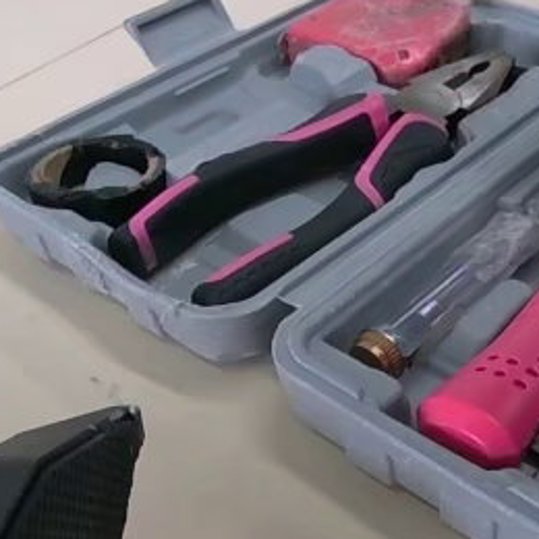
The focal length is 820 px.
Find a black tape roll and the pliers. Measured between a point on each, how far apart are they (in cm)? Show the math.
Black tape roll: at (57, 177), depth: about 25.4 cm
Pliers: at (403, 129), depth: about 24.5 cm
Difference in the image plane: about 10.9 cm
Depth difference = 25.4 - 24.5 = 0.9 cm
Distance = sqrt(difference in the image plane^2 + depth difference^2) = sqrt(10.9^2 + 0.9^2) = 10.9 cm
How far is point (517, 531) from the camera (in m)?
0.153
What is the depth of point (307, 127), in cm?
25.0
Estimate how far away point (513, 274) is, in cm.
21.7
